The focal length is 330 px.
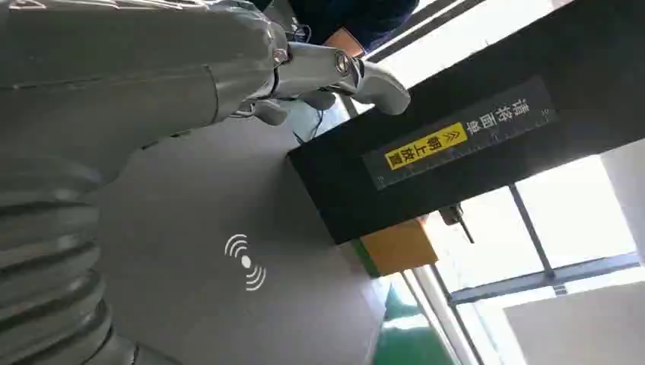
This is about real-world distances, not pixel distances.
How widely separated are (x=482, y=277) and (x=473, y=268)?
86 millimetres

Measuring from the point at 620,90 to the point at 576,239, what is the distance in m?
2.219

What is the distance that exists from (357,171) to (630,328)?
2273 millimetres

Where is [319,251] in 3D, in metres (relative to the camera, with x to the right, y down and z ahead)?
(-0.010, 0.087, 0.423)

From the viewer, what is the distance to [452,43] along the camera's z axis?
7.122 ft

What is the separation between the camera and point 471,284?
2.431 metres

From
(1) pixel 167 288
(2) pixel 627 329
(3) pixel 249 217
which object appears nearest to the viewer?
(1) pixel 167 288

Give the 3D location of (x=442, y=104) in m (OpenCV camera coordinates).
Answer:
(0.125, -0.087, 0.356)

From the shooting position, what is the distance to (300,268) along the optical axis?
1.217 ft

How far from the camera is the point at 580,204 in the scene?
1.988 m

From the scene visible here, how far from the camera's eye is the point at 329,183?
432 millimetres

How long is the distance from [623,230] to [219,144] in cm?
248.0

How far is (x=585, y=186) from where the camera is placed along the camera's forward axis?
1956mm

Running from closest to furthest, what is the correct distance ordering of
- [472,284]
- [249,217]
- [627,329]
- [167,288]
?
[167,288] → [249,217] → [627,329] → [472,284]

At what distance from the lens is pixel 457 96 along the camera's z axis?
0.348 m

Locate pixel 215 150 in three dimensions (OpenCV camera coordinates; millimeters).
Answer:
(-115, -35, 333)

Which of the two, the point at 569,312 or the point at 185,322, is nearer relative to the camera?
the point at 185,322

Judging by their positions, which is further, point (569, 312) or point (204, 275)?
point (569, 312)

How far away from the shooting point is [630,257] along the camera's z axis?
1.844m

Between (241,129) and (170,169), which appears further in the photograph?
(241,129)

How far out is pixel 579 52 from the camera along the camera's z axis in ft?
0.993

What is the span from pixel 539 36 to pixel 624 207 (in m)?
2.063

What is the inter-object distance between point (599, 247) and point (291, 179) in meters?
2.366
